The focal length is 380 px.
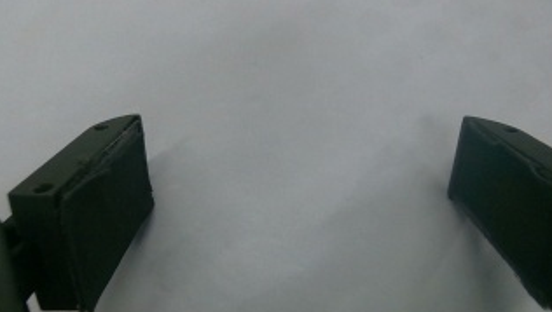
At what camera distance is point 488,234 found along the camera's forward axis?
0.274ft

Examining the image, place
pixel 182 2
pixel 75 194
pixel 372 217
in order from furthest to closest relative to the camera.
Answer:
pixel 182 2 → pixel 372 217 → pixel 75 194

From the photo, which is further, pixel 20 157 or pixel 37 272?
pixel 20 157

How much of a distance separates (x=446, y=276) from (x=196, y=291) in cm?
6.3

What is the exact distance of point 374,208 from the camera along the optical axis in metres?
0.103

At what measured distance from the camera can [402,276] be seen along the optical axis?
97 mm

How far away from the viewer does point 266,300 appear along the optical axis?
0.309 feet

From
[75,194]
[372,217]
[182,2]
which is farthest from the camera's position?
[182,2]

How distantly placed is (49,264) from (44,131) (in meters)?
0.060

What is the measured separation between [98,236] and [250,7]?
3.59 inches

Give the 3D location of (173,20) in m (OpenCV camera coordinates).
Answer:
(-0.034, -0.046, 0.126)

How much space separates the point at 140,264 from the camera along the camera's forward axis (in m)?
0.097

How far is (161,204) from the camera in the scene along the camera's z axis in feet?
0.336

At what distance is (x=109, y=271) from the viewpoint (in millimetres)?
76

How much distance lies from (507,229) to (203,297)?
0.229 ft

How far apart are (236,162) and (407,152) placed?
4.9 cm

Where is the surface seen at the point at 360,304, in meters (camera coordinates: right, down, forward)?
(0.021, 0.036, 0.094)

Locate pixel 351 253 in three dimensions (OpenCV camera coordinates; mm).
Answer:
(20, 25, 99)

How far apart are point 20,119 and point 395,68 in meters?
0.116

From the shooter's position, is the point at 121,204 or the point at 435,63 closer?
the point at 121,204

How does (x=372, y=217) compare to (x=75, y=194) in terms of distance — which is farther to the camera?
(x=372, y=217)

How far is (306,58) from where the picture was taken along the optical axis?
0.121 m

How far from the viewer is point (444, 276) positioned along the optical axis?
97 millimetres
